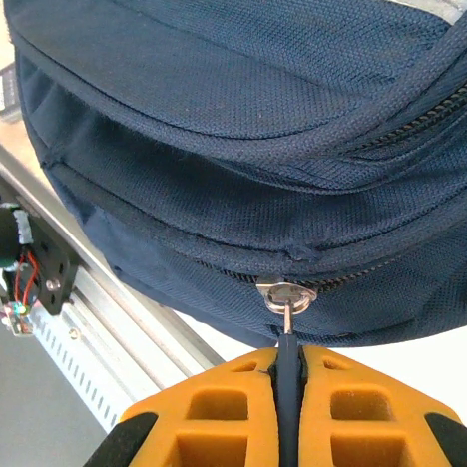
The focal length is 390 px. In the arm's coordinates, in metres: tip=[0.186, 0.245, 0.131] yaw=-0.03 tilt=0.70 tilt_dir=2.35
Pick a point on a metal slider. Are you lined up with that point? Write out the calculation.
Metal slider: pixel (283, 294)
Where the gripper would land if lowered vertically: (328, 345)
Gap right in the picture ≈ 0.004 m
Gap up in the picture ≈ 0.019 m
Picture right, in the arm's axes = (cos(yaw), sin(yaw)) = (cos(-0.03), sin(-0.03)) = (1.000, -0.030)
Picture up, in the arm's axes = (-sin(yaw), cos(yaw)) = (0.030, 1.000)
Move = gap right · picture right + gap up · picture up = 0.004 · (1.000, -0.030) + 0.019 · (0.030, 1.000) = (0.005, 0.019) m
Goal = tip + move = (0.186, 0.245) + (0.005, 0.019) = (0.191, 0.264) m
Distance to move = √(0.005² + 0.019²) = 0.01965 m
Lined up (within 0.02 m)? 0.01965 < 0.02, so yes
